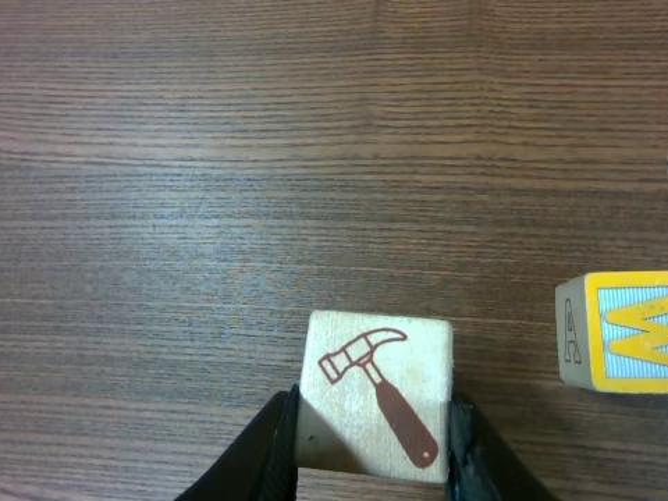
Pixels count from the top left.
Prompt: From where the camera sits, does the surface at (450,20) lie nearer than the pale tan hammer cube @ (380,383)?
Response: no

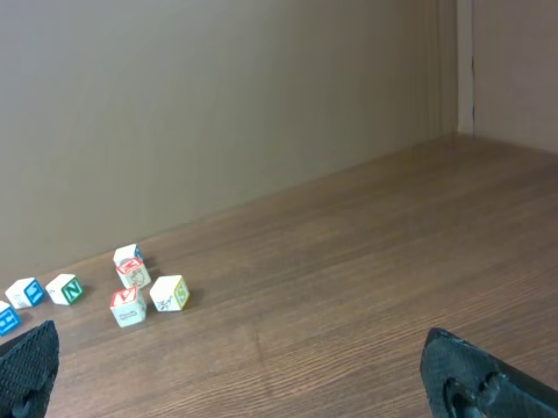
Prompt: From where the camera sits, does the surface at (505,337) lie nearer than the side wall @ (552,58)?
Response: yes

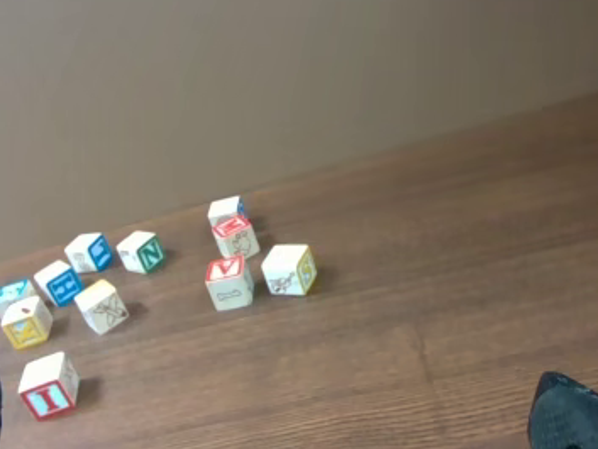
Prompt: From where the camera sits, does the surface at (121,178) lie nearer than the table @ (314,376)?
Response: no

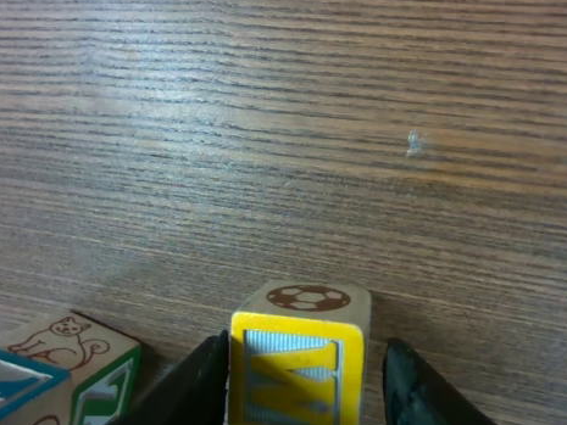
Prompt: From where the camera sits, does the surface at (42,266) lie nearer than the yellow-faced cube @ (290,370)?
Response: no

